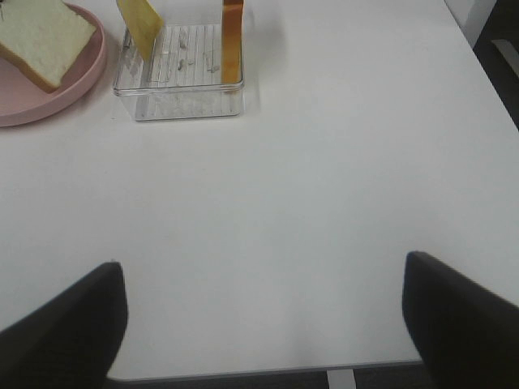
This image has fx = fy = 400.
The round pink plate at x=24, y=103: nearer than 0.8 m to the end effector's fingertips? Yes
